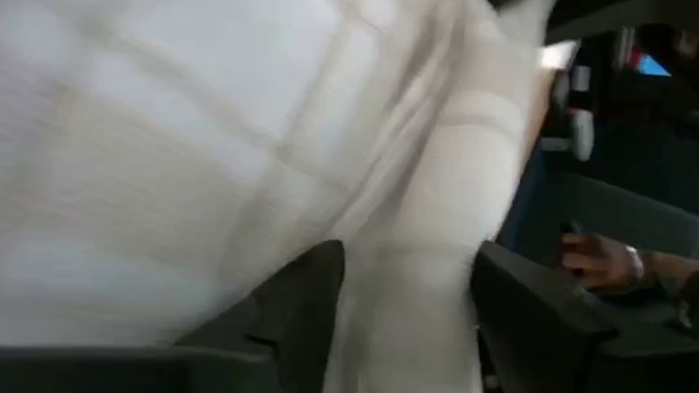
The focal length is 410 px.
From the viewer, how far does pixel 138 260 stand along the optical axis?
78 millimetres

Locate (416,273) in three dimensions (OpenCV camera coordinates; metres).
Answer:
(0.017, 0.019, 0.102)

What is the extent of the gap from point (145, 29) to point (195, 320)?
60mm

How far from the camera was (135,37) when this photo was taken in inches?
2.61

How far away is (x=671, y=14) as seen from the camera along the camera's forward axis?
14.0cm

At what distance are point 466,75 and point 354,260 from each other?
0.070 m

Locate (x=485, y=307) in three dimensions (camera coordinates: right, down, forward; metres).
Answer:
(0.030, 0.025, 0.091)

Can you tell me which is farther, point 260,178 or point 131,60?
point 260,178

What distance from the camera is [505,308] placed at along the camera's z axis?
0.081 m

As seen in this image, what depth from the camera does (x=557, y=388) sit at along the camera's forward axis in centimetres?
6.4

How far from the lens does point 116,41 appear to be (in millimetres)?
65

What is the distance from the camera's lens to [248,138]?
88mm

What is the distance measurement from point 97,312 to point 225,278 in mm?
26

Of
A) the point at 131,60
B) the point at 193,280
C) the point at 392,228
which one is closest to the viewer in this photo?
the point at 131,60

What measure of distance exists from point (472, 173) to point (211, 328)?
7.9cm

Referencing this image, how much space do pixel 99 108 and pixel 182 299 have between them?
0.042 metres

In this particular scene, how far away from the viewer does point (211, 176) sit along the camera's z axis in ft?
0.277

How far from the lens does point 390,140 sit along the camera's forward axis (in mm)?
126

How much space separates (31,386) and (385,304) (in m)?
0.077

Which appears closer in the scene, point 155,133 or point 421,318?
point 155,133

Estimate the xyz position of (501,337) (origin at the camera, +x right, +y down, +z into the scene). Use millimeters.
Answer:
(31, 29, 83)

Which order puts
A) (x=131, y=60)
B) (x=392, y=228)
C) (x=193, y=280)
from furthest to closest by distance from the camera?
(x=392, y=228) > (x=193, y=280) > (x=131, y=60)

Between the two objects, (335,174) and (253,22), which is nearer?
(253,22)
